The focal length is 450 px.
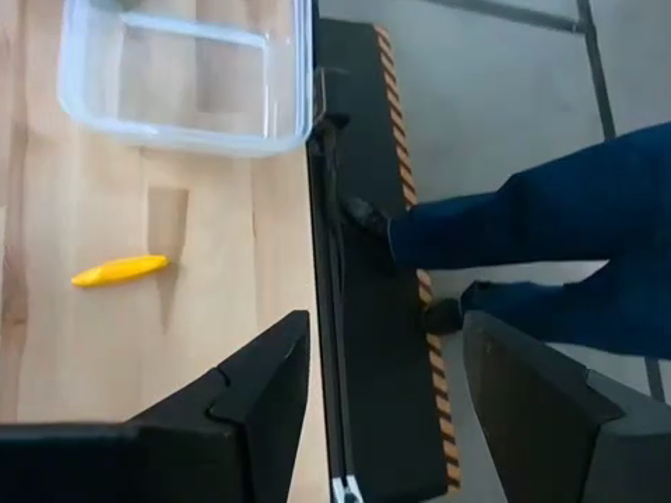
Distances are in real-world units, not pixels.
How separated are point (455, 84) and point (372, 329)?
93.6cm

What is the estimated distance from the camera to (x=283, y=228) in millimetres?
398

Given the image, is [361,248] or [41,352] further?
[361,248]

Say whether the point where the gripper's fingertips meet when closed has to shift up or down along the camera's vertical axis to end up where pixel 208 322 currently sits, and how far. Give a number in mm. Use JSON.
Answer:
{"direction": "down", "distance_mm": 36}

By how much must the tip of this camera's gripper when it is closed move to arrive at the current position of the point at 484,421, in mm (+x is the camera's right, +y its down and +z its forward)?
(17, 16, -16)

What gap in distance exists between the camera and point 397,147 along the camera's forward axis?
1.438 meters

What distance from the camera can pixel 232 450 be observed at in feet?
0.179

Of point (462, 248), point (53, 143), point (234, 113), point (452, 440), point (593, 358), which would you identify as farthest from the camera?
point (593, 358)

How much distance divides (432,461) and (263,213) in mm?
1118

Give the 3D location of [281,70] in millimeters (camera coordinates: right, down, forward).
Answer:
(-50, -168, 424)

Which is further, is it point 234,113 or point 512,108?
point 512,108

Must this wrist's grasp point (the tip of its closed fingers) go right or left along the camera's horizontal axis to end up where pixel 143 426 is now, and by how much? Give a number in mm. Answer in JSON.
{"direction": "left", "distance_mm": 30}

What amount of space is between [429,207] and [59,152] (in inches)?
37.68

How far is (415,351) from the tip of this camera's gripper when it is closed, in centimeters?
124.9

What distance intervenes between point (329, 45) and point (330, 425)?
132.0 centimetres

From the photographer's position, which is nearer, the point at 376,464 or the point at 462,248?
the point at 462,248

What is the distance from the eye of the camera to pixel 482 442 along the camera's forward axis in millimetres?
1329

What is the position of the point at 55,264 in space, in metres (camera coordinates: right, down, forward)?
(-0.205, 0.010, 0.337)

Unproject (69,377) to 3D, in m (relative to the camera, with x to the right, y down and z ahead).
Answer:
(-0.189, 0.090, 0.327)

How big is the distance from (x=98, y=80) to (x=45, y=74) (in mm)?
37

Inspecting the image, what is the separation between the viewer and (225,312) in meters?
0.370

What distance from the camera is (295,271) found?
39.5 cm

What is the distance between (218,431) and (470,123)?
1681 mm

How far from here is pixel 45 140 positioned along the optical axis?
351 millimetres

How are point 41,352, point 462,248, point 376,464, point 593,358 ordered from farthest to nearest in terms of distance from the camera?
1. point 593,358
2. point 376,464
3. point 462,248
4. point 41,352

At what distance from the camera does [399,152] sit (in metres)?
1.434

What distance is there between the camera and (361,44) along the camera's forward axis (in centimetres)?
147.2
